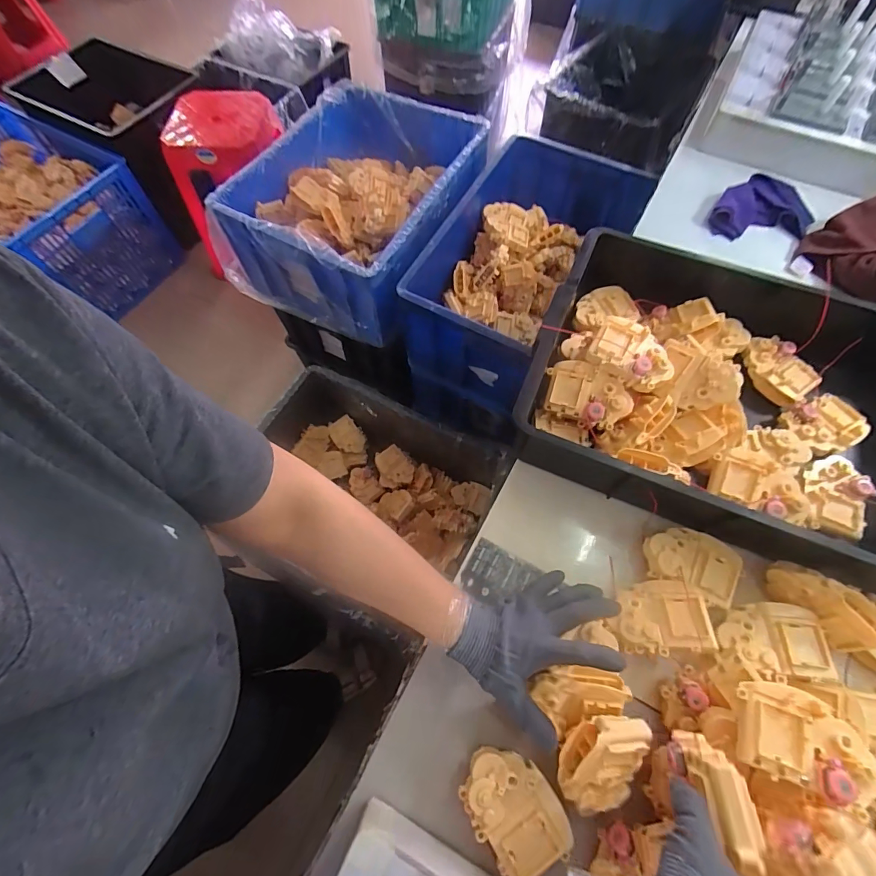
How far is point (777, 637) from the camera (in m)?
0.412
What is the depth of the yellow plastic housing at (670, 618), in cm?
44.4
